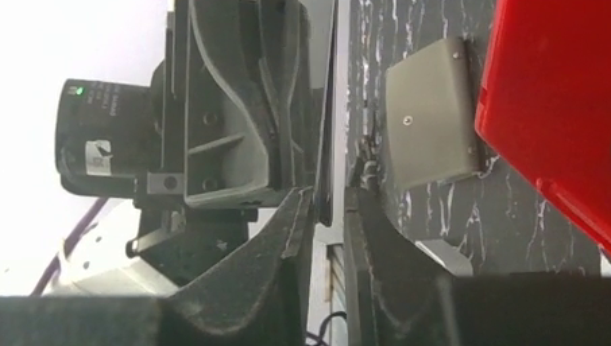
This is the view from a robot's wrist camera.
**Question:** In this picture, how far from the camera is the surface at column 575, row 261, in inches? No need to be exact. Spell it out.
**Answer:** Twelve inches.

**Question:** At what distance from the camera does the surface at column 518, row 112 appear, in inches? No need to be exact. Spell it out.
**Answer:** Nine inches.

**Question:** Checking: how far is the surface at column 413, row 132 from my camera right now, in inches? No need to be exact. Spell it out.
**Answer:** Eighteen inches.

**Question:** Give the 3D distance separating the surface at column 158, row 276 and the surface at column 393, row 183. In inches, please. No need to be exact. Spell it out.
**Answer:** Twelve inches.

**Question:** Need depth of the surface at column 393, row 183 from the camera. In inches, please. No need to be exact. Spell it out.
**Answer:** Twenty-five inches.

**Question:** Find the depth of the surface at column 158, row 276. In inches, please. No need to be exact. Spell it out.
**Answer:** Sixteen inches.

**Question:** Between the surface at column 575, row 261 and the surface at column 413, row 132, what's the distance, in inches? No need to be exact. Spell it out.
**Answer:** Seven inches.

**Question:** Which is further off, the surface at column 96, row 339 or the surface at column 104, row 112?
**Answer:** The surface at column 104, row 112.

